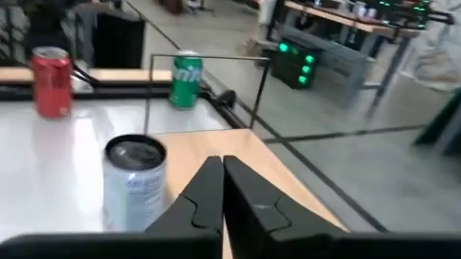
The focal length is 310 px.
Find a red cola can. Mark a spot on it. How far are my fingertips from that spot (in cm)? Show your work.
Where the fingertips would meet: pixel (219, 173), depth ≈ 10.9 cm
Red cola can: pixel (50, 61), depth ≈ 53.6 cm
Forward = object depth − fingertip depth = 53.6 − 10.9 = 42.7 cm
Right of the fingertips ≈ -25.5 cm
Down from the fingertips ≈ -12.4 cm
Straight-line distance = √(forward² + right² + down²) = √(42.7² + (-25.5)² + (-12.4)²) = 51.3 cm
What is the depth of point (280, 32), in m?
3.809
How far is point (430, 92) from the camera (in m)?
3.966
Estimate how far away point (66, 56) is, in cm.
56.3
